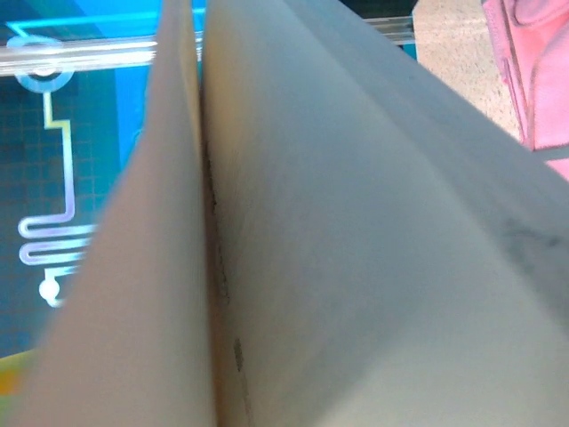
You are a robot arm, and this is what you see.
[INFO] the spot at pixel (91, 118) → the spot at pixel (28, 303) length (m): 0.359
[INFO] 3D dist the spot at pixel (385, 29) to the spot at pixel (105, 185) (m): 0.625
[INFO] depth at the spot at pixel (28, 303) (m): 0.626
